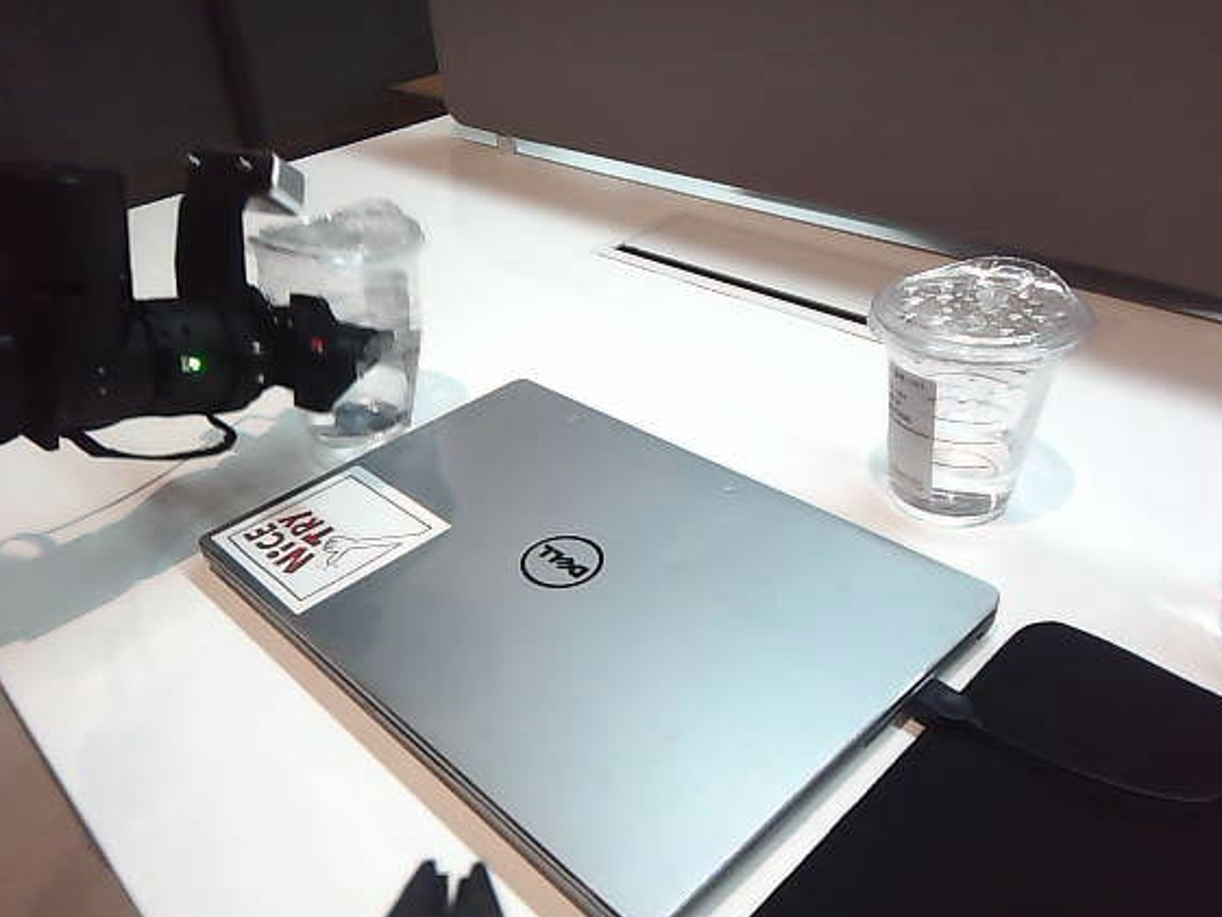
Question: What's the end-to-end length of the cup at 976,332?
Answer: approx. 12.6 cm

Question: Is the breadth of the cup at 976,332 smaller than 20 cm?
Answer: yep

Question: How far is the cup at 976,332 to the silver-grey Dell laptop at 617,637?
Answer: approx. 21.2 cm

